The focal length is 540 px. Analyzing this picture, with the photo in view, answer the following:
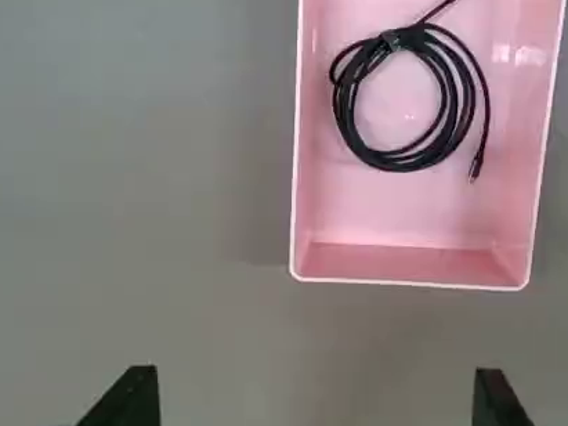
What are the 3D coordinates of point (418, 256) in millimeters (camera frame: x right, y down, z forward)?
(149, 48, 585)

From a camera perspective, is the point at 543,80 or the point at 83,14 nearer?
the point at 543,80

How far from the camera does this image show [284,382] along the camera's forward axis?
2.143ft

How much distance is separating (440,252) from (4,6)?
53.8 cm

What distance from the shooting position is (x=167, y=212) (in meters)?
0.622

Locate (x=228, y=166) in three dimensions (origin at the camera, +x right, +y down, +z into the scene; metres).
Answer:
(-0.060, -0.052, 0.612)

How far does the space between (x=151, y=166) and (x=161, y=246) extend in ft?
0.302

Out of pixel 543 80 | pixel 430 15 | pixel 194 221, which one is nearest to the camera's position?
pixel 543 80

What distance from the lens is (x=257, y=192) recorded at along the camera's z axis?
603 mm

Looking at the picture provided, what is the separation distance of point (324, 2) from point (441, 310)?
14.63 inches

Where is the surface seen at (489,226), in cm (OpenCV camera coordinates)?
(23.6, 1.5, 59.3)

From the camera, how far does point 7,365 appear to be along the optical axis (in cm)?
69.4

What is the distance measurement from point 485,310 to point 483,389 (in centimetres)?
53.1

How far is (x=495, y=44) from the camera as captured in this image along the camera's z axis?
0.556m

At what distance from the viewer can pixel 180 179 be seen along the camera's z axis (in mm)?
614

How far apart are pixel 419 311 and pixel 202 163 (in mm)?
301

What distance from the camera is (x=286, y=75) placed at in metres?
0.570

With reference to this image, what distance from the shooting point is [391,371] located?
0.635 m

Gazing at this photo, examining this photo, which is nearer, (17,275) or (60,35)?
(60,35)

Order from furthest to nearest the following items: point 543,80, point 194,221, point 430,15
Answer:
point 194,221, point 430,15, point 543,80

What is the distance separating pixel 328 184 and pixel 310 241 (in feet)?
0.225

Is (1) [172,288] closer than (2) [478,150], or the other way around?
(2) [478,150]

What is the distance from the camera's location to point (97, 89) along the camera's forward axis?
60.3 centimetres
